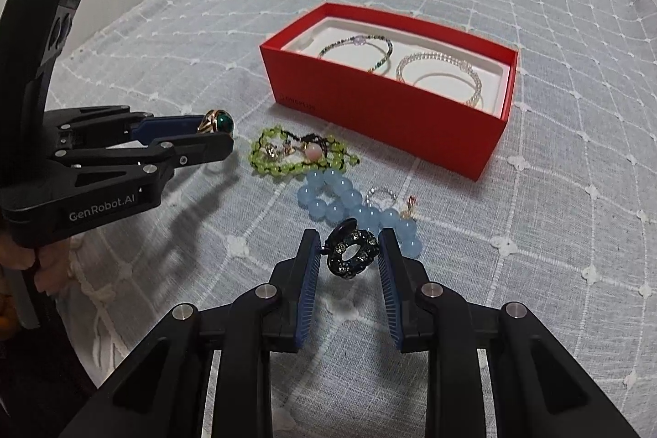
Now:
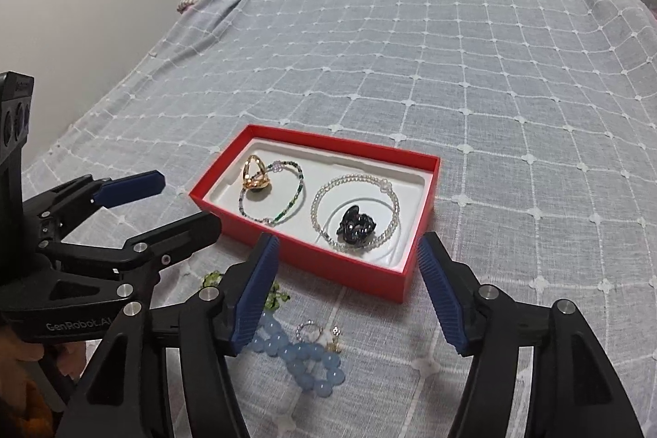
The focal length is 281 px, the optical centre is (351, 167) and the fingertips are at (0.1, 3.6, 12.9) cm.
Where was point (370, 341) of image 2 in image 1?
[448, 213]
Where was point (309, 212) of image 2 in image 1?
[394, 74]
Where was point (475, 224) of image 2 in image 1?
[536, 128]
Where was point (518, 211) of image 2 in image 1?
[570, 129]
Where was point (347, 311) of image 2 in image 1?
[422, 181]
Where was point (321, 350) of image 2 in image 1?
[396, 216]
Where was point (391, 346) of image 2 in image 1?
[469, 220]
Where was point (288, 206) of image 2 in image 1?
[374, 67]
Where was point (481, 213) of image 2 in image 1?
[540, 120]
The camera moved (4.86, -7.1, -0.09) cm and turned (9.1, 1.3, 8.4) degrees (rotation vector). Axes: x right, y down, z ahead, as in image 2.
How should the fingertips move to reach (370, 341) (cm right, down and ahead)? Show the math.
In image 1: (448, 213)
Lens distortion: too large to triangulate
Depth by eye ≈ 16.0 cm
Right of the camera ≈ 1.3 cm
Down from the camera ≈ 11.6 cm
Offset = (right, down, depth) - fingertips = (1.3, 11.6, 16.0) - (0.1, 3.6, 12.9) = (1.2, 8.0, 3.1) cm
Would the fingertips close on that exact spot? no
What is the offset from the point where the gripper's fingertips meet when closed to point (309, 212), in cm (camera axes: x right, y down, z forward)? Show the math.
In image 1: (394, 74)
Lens distortion: small
With the camera's turn undone = (394, 74) rotated by (-9.1, -1.3, -8.4) degrees = (376, 117)
Disparity in y = 117 - 212 = -95 px
Pixels from centre = 117 - 167 = -50 px
Depth = (focal length * move down - pixels from centre * move ahead) / disparity = (281 * (-7.1) - (-50) * (-0.09)) / (-95) = (-1995.1 - 4.5) / (-95) = -1999.6 / (-95) = 21.0 cm
Right of the camera = (x - centre x) * depth / focal length = (309 - 351) * 21.0 / 281 = -3.1 cm
Down from the camera = (y - centre y) * depth / focal length = (212 - 167) * 21.0 / 281 = 3.4 cm
Offset = (right, down, depth) - fingertips = (-3.1, 3.4, 21.0) - (0.1, 3.6, 12.9) = (-3.2, -0.2, 8.1) cm
Would the fingertips close on that exact spot? no
